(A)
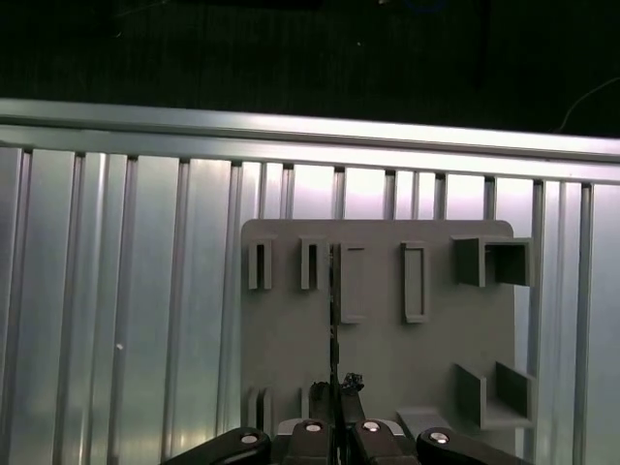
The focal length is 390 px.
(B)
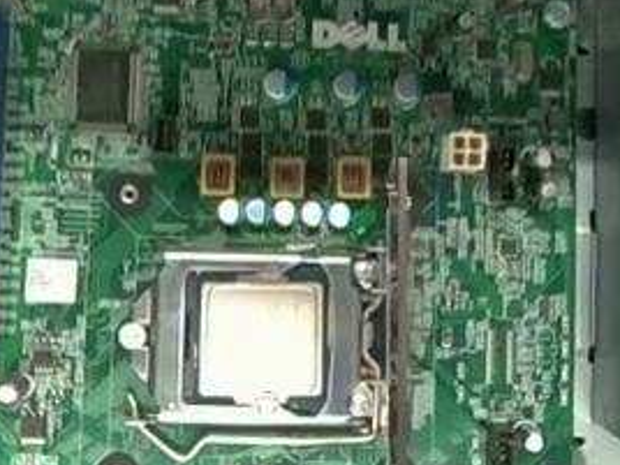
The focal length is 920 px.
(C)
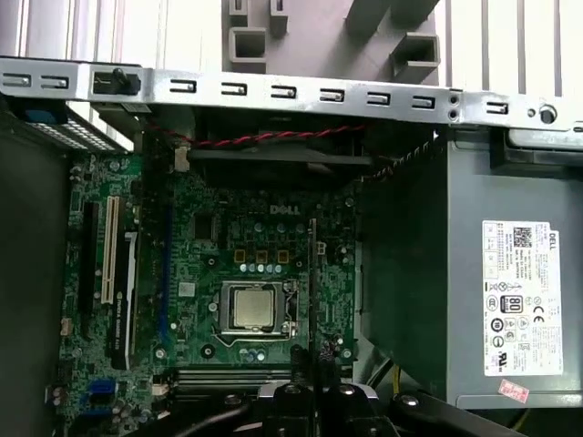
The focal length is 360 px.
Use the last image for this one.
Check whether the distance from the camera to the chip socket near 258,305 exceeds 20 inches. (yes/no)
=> no
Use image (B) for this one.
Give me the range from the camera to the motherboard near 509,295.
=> roughly 10.2 inches
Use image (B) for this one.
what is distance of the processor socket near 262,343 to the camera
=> roughly 9.8 inches
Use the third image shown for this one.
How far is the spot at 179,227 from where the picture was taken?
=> roughly 12.1 inches
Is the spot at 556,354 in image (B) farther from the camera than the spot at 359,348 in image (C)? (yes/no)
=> no
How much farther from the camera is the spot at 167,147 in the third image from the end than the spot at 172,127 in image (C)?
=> 3.8 inches
